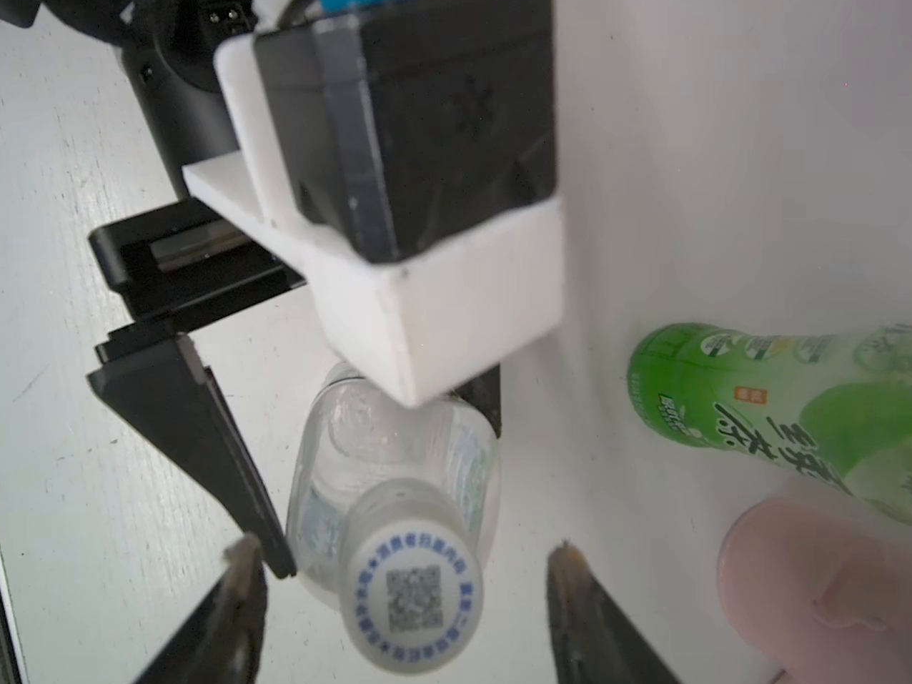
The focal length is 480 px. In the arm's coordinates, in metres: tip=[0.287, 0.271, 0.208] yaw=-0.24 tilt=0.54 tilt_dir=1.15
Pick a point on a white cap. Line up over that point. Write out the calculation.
White cap: at (409, 596)
Where the gripper would land: (403, 575)
Error right in the picture ≈ 0.002 m
Error up in the picture ≈ -0.004 m
Picture right, in the arm's axes = (cos(yaw), sin(yaw)) = (cos(-0.24), sin(-0.24)) = (0.971, -0.238)
Picture up, in the arm's axes = (-sin(yaw), cos(yaw)) = (0.238, 0.971)
Move = error right · picture right + error up · picture up = 0.002 · (0.971, -0.238) + (-0.004) · (0.238, 0.971) = (0.001, -0.004) m
Goal = tip + move = (0.287, 0.271) + (0.001, -0.004) = (0.288, 0.267) m
Length of the move = √(0.001² + (-0.004)²) = 0.004 m
Lined up before the move (within 0.02 m)? 0.004 < 0.02, so yes
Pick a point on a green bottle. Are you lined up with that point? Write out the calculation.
Green bottle: at (867, 424)
Where the gripper would land: (403, 575)
Error right in the picture ≈ 0.165 m
Error up in the picture ≈ 0.017 m
Picture right, in the arm's axes = (cos(yaw), sin(yaw)) = (cos(-0.24), sin(-0.24)) = (0.971, -0.238)
Picture up, in the arm's axes = (-sin(yaw), cos(yaw)) = (0.238, 0.971)
Move = error right · picture right + error up · picture up = 0.165 · (0.971, -0.238) + 0.017 · (0.238, 0.971) = (0.164, -0.023) m
Goal = tip + move = (0.287, 0.271) + (0.164, -0.023) = (0.451, 0.248) m
Length of the move = √(0.164² + (-0.023)²) = 0.166 m
Lined up (within 0.02 m)? 0.166 ≥ 0.02, so no
